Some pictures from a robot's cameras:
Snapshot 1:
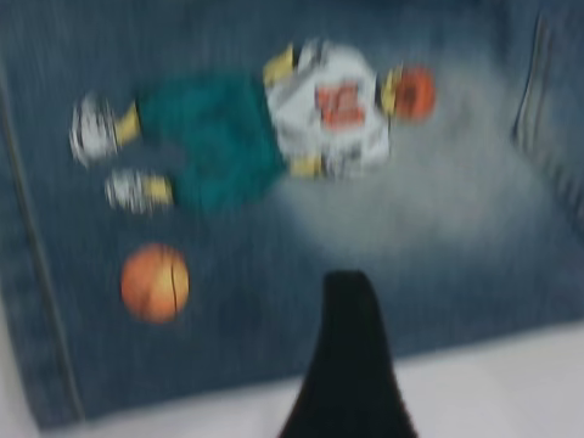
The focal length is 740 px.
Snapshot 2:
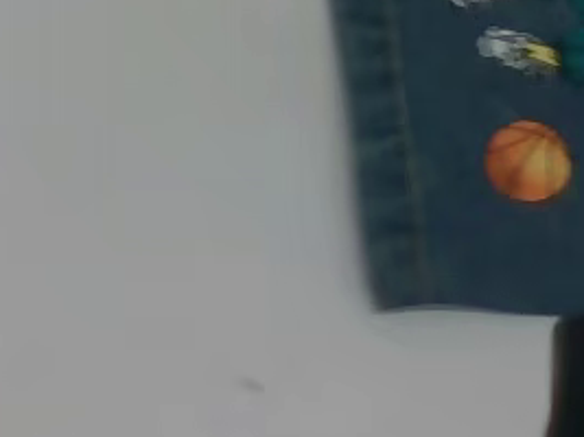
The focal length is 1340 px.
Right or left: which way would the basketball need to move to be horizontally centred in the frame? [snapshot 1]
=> right
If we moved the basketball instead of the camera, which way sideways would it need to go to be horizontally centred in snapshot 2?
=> left
